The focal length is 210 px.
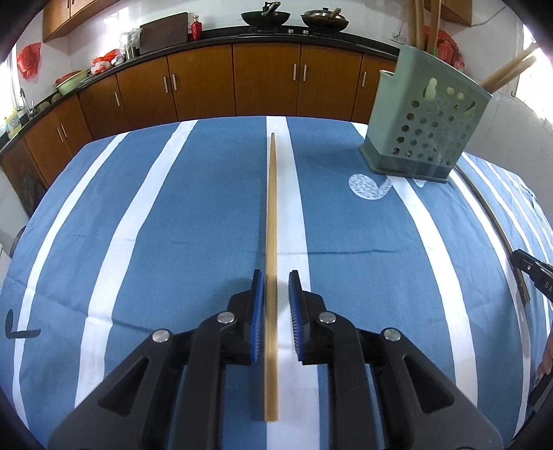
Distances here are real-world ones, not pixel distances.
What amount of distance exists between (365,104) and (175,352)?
1455 millimetres

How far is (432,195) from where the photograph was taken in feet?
0.610

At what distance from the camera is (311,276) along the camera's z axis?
0.127 m

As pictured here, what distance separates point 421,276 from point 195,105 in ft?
4.299

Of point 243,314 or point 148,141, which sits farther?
point 148,141

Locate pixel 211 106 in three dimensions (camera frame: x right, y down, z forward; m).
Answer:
(-0.378, -0.698, 1.062)

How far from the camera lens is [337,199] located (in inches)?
6.73

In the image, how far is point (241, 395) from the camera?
81 millimetres

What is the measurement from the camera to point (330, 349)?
6.5cm

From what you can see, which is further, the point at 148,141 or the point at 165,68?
the point at 165,68

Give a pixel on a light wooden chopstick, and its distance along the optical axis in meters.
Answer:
(272, 242), 0.138 meters

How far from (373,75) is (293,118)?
1.155m

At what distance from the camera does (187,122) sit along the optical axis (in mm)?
264

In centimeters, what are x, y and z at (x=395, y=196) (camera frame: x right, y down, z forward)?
(11.4, -2.8, 17.8)

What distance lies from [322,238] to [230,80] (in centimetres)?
117.5

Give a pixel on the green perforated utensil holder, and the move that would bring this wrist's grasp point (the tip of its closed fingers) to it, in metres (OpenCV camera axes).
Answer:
(422, 121), offset (0.138, -0.134, 0.017)

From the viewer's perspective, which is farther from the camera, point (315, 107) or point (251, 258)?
point (315, 107)

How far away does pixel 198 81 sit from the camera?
0.923m

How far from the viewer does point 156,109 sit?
1.001 meters
